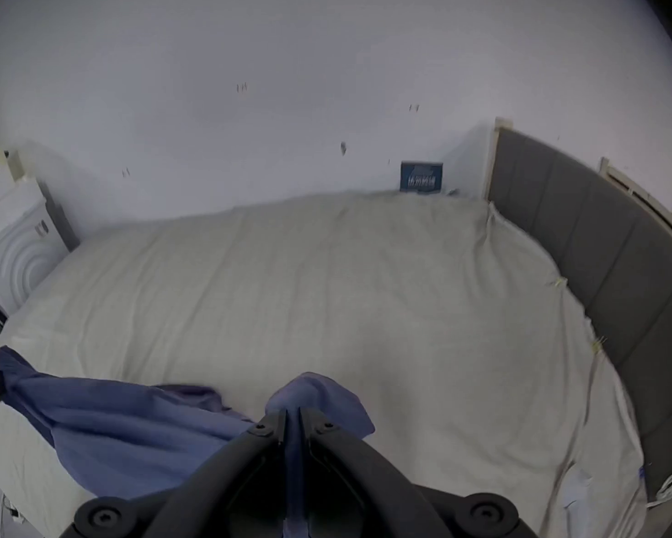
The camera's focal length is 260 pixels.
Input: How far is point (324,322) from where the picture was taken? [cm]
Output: approx. 48.3 centimeters
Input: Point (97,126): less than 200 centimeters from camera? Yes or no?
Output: yes
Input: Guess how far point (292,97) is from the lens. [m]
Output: approx. 0.807 meters
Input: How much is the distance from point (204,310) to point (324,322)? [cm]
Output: approx. 27.1 centimeters
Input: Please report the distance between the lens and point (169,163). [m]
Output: approx. 0.905 meters
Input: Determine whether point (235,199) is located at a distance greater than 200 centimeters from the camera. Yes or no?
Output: no
